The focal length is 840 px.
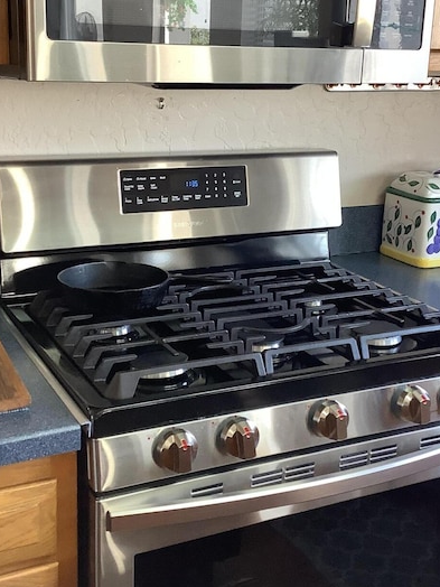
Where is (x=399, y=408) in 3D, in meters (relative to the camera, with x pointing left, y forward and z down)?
(-0.28, 1.31, 0.18)

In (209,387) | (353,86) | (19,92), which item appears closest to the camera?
(209,387)

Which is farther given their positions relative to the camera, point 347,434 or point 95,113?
point 95,113

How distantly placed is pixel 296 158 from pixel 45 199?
0.55 metres

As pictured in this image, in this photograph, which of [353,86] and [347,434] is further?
[353,86]

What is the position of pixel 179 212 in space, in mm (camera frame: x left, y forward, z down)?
(81, 1681, -163)

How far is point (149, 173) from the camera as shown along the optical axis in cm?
165

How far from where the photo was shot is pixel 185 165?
1680 millimetres

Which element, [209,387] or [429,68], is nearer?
[209,387]

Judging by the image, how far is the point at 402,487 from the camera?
4.44ft

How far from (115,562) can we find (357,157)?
115 centimetres

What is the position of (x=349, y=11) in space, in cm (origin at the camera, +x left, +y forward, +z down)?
(-22, 138, -47)

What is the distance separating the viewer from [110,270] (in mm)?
1558

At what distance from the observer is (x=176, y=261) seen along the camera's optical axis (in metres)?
1.70

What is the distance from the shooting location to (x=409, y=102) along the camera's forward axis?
1.98 metres

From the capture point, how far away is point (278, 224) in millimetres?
1775

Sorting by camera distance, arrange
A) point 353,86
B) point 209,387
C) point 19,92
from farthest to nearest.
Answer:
point 353,86 > point 19,92 > point 209,387

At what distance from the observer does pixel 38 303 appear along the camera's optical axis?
58.1 inches

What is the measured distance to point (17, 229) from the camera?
1.54m

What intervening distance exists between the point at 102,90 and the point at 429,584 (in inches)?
42.7

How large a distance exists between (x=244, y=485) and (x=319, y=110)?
3.20 ft

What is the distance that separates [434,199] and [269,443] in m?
0.85

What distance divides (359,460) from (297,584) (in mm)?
210
